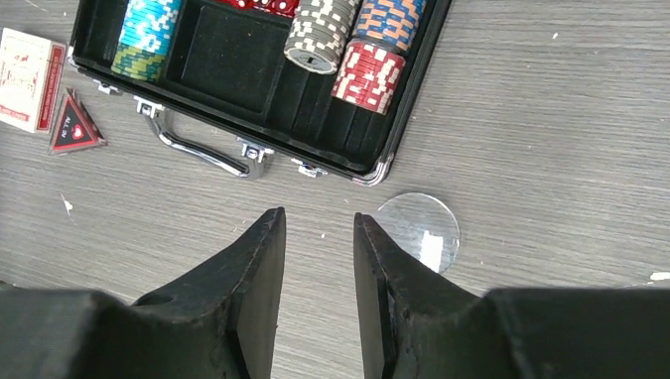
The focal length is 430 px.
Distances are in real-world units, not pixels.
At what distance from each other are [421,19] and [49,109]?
367 mm

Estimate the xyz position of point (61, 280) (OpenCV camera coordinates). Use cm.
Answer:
(-27.8, 9.2, 43.0)

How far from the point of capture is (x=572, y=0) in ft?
0.89

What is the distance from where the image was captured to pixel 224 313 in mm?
65

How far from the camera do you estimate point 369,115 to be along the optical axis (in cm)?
30.9

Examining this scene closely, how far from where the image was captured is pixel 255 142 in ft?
1.01

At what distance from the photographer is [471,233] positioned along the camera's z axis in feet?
0.99

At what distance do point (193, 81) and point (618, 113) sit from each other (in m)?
0.31

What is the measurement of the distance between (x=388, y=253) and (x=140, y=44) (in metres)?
0.30

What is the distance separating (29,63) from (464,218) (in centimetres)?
42.3

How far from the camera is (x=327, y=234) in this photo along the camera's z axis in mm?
336

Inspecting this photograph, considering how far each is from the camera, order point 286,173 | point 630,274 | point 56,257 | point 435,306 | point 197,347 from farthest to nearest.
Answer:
point 56,257 → point 286,173 → point 630,274 → point 435,306 → point 197,347

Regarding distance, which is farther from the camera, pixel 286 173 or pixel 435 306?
pixel 286 173

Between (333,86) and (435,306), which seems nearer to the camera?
(435,306)

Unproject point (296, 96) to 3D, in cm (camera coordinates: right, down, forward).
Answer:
(-3.0, -7.1, 32.3)

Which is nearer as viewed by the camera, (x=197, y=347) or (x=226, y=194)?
(x=197, y=347)

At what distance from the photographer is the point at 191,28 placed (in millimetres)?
346

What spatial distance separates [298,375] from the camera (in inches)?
13.85

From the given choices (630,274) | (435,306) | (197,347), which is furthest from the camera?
(630,274)

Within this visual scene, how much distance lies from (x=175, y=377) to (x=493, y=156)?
27.7 cm

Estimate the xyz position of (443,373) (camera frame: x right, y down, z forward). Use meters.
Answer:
(0.012, 0.021, 0.050)

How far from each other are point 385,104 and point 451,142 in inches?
2.28

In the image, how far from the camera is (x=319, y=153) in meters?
0.29
